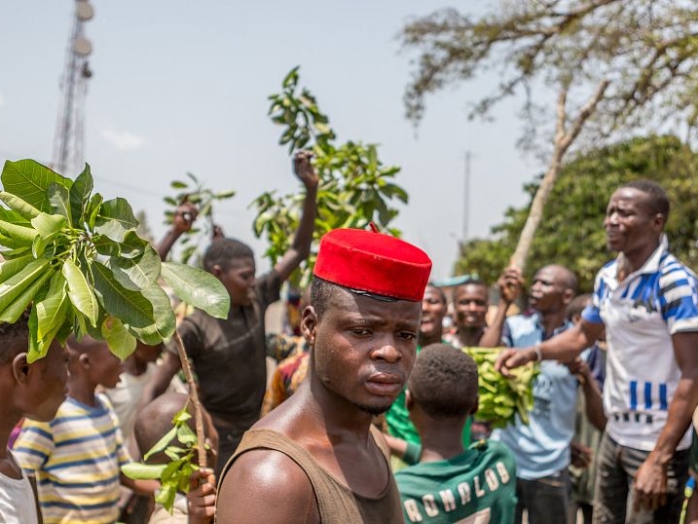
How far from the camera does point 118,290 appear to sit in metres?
1.81

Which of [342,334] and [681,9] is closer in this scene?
[342,334]

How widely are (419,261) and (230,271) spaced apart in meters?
2.85

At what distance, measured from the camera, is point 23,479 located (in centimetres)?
237

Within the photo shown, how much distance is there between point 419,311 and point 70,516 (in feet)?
6.67

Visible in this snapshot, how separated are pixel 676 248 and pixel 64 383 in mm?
18137

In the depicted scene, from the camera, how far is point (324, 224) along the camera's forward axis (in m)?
5.09

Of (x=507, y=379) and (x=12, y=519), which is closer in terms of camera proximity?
(x=12, y=519)

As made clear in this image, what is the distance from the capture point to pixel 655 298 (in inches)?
160

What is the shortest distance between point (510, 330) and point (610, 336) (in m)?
1.42

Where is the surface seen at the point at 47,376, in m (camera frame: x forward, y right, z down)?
(2.29, -0.87, 0.33)

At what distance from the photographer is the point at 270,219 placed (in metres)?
5.41

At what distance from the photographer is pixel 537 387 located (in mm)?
5129

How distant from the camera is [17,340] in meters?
2.22

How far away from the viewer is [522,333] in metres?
5.69

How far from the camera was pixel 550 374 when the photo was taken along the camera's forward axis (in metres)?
5.14

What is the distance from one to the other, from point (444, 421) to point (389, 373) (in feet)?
4.39

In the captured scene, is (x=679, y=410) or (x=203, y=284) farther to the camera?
(x=679, y=410)

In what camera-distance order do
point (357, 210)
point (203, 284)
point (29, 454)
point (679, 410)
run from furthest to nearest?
point (357, 210), point (679, 410), point (29, 454), point (203, 284)

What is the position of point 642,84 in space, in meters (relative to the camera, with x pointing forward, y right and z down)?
(10.76, 3.92, -2.37)

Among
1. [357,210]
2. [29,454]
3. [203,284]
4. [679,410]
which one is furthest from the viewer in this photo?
[357,210]

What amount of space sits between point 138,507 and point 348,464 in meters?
2.54

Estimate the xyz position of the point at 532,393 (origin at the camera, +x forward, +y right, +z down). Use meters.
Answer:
(4.51, 1.03, 0.74)
